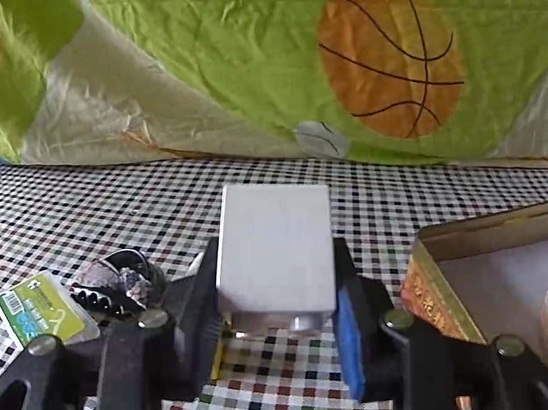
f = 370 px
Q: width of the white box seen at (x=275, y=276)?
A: 3.1 centimetres
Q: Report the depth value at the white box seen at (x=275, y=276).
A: 9.5 centimetres
